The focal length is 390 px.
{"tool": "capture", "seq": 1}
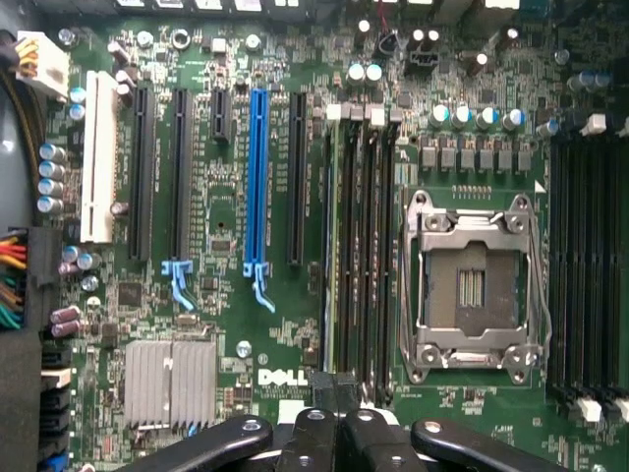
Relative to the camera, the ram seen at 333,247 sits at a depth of 200 millimetres.
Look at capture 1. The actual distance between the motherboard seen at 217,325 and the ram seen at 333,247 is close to 75 millimetres.
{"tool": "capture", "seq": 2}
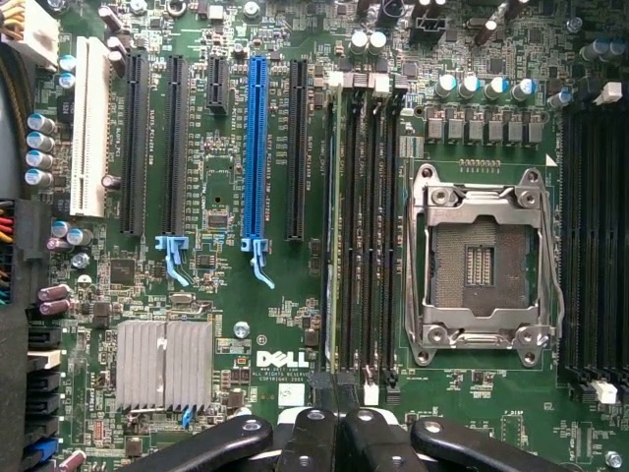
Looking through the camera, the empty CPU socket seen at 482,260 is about 200 millimetres away.
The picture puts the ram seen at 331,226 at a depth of 195 millimetres.
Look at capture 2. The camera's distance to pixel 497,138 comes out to 196 millimetres.
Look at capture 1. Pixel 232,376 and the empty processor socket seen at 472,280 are 139 millimetres apart.
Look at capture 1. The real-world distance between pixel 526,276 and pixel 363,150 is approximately 112 millimetres.
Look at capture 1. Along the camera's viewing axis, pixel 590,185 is 211 millimetres out.
